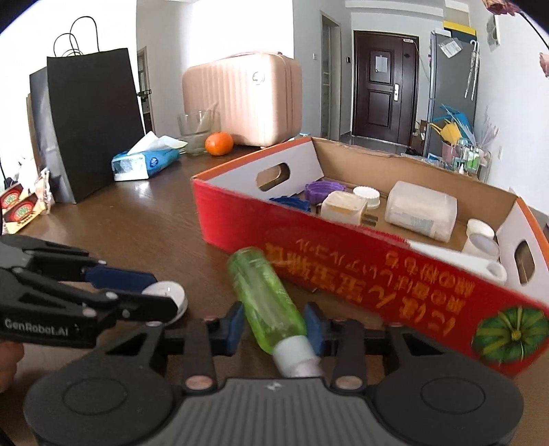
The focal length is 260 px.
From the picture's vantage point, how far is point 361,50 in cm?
334.3

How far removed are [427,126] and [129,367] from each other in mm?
3116

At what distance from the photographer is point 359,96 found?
3881mm

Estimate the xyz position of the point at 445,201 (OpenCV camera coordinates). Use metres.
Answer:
(0.199, -0.054, 0.249)

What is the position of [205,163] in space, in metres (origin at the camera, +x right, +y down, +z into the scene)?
(-0.151, -0.181, 0.510)

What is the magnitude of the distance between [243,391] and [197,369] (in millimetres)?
16

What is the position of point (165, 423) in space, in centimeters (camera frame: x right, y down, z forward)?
(-2.3, 3.7, 4.0)

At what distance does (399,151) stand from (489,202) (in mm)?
4075

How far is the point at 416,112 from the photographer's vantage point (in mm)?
3468

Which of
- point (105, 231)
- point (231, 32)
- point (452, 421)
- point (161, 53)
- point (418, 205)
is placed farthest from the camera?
point (161, 53)

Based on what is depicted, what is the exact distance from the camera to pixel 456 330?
13.1cm

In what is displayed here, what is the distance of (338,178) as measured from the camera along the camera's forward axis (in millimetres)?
376

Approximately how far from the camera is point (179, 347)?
0.085 meters

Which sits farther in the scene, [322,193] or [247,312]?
[322,193]

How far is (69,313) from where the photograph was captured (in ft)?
0.277

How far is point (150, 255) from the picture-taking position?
0.249 meters

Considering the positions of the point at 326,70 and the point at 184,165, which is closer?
the point at 184,165

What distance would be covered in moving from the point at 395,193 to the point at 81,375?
1.027ft

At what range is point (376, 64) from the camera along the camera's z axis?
336.1cm

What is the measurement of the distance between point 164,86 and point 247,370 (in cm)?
438.6

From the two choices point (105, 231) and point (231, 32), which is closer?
point (105, 231)

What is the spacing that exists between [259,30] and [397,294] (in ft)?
10.451

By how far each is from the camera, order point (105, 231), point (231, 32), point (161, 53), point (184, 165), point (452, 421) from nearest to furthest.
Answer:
point (452, 421)
point (105, 231)
point (184, 165)
point (231, 32)
point (161, 53)
